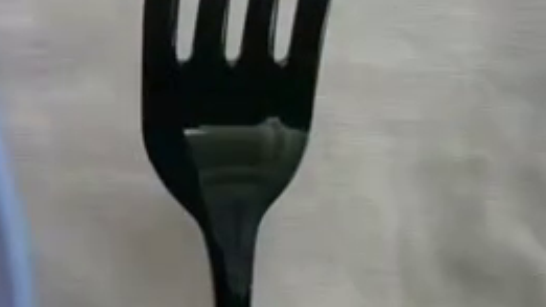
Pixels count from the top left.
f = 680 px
Would you say the surface at <310, 42> is behind the surface at <375, 287>, depth-wise, from the camera's view?
no

What is the distance between the surface at <411, 140> and the surface at <375, 287>, measured point to point? Measure in millimetres. Roughly is fine. Just the number.
28

Work out how far the surface at <475, 280> is from the camera's viewpoint. Measure in millimetres. Roughly is fine. Just the number.
131

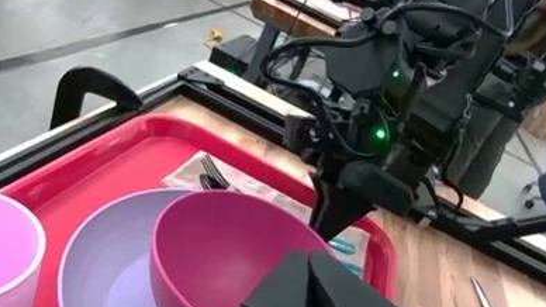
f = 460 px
What is the distance between the surface at <377, 130> and the surface at <135, 183>, measured point to point? Measure in millimetres. Roughly is fine. Just the number.
256

Work out how far the surface at <332, 127> is from the camera's viewpoint. Measure in millimetres. Roughly is fine. Just the number.
434

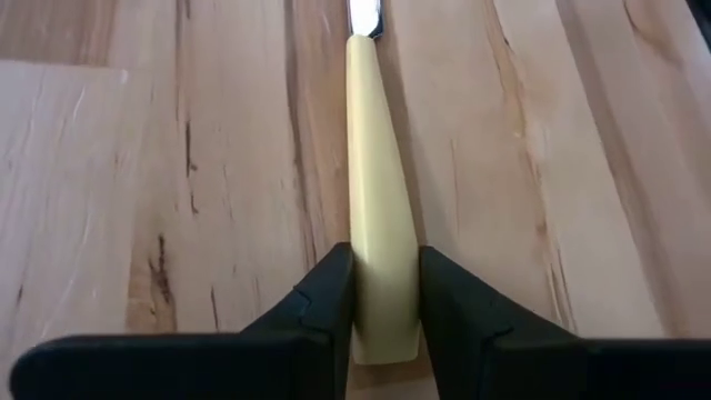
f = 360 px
What is the distance between the surface at <492, 282> and the surface at <441, 47>, measured point to point? Measure in millimetres. Roughly is fine. Just the number.
77

Work out how far the surface at <246, 57> is from the camera's viewpoint. Measure in millimetres. Roughly is fine. Just the number.
102

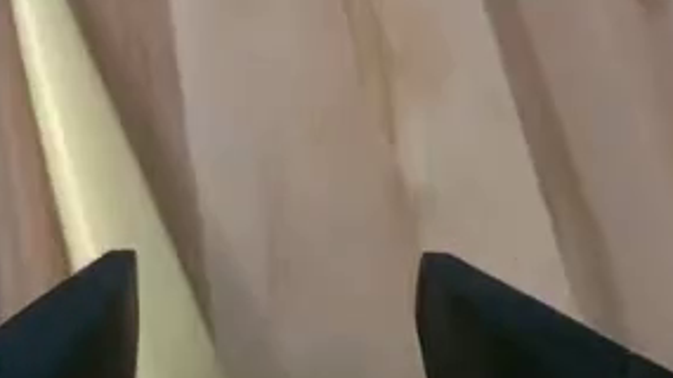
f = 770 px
What is the distance between the surface at <622, 8> and the surface at <15, 48>, measured point to point? Measure in millimetres. Roughly is fine. Just the number.
173

Work out how far the surface at <22, 268> is from the camera's viewpoint. Measure in millimetres. Roughly is fine. Just the number.
129

